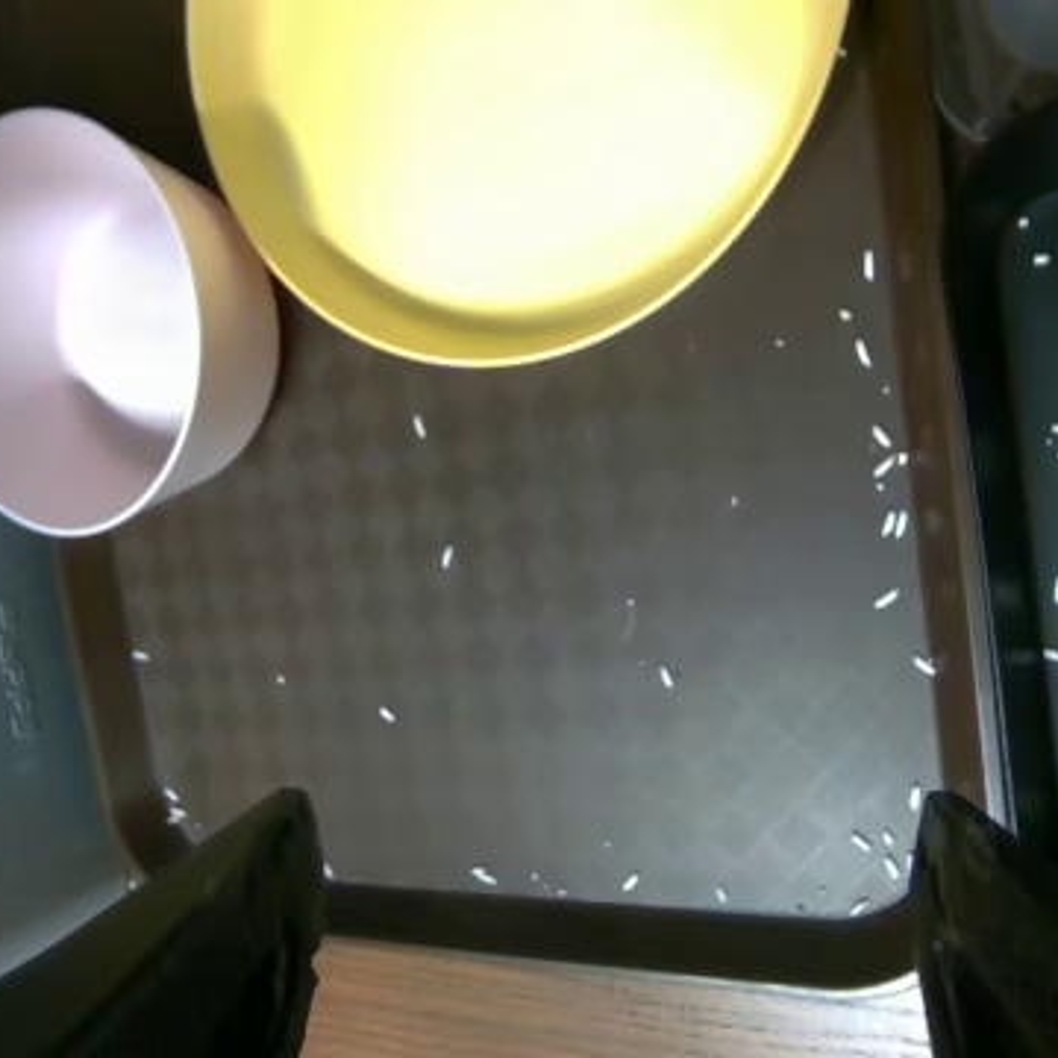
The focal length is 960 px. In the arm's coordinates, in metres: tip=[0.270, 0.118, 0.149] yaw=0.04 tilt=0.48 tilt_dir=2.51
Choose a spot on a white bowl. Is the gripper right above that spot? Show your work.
White bowl: pixel (89, 280)
Spot straight below the gripper: (848, 588)
Error right in the picture ≈ -0.252 m
Error up in the picture ≈ 0.084 m
Picture right, in the arm's axes = (cos(yaw), sin(yaw)) = (cos(0.04), sin(0.04)) = (0.999, 0.040)
Picture up, in the arm's axes = (-sin(yaw), cos(yaw)) = (-0.040, 0.999)
Move = error right × picture right + error up × picture up = -0.252 × (0.999, 0.040) + 0.084 × (-0.040, 0.999) = (-0.255, 0.074) m
Target = tip + move = (0.270, 0.118) + (-0.255, 0.074) = (0.015, 0.192) m
Length of the move = √((-0.255)² + 0.074²) = 0.266 m
Lined up (within 0.02 m)? 0.266 ≥ 0.02, so no
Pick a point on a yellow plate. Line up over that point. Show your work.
Yellow plate: pixel (501, 160)
Spot straight below the gripper: (848, 588)
Error right in the picture ≈ -0.095 m
Error up in the picture ≈ 0.110 m
Picture right, in the arm's axes = (cos(yaw), sin(yaw)) = (cos(0.04), sin(0.04)) = (0.999, 0.040)
Picture up, in the arm's axes = (-sin(yaw), cos(yaw)) = (-0.040, 0.999)
Move = error right × picture right + error up × picture up = -0.095 × (0.999, 0.040) + 0.110 × (-0.040, 0.999) = (-0.099, 0.106) m
Target = tip + move = (0.270, 0.118) + (-0.099, 0.106) = (0.171, 0.224) m
Length of the move = √((-0.099)² + 0.106²) = 0.145 m
Lined up already (within 0.02 m)? 0.145 ≥ 0.02, so no
